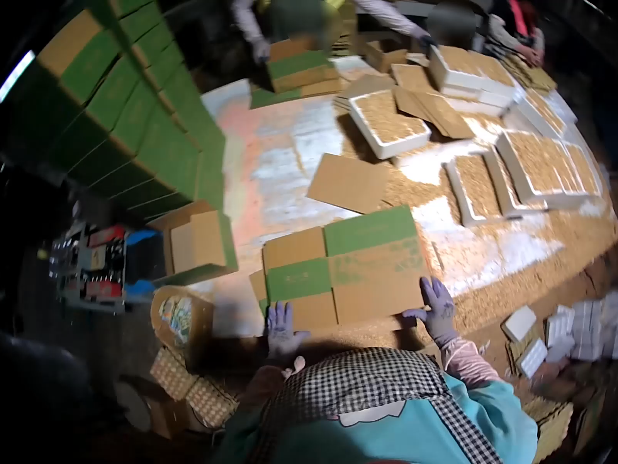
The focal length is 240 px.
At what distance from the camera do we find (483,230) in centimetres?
63.5

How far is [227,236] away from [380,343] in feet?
1.87

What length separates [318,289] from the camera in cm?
60.3

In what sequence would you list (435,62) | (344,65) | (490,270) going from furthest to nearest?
1. (344,65)
2. (435,62)
3. (490,270)

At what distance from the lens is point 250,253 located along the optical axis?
760 mm

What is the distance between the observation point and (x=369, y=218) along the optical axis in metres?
0.60

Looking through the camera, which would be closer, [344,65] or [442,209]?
[442,209]

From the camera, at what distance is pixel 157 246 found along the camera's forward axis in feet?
2.93

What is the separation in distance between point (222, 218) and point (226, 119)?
20.98 inches

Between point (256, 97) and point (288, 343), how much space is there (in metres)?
0.99

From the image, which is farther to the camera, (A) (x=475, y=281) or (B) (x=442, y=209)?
(B) (x=442, y=209)

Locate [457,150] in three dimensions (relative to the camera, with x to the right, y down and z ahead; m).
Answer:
(0.537, -0.300, 0.708)

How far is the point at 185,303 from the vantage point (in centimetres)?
66.4

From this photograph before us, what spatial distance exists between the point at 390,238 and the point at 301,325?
0.32 m

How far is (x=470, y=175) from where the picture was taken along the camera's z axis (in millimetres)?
622

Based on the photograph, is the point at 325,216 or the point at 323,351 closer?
the point at 323,351

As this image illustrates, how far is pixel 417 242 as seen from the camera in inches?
21.59

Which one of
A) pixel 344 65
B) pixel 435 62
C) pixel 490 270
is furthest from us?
pixel 344 65

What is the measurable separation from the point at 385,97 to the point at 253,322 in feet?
2.76

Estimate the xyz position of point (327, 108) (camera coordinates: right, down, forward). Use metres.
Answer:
(0.068, -0.503, 0.875)

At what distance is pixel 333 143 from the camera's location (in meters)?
0.81

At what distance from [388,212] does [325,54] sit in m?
0.81

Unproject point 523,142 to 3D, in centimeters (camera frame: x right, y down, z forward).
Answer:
(65.9, -28.2, 47.0)
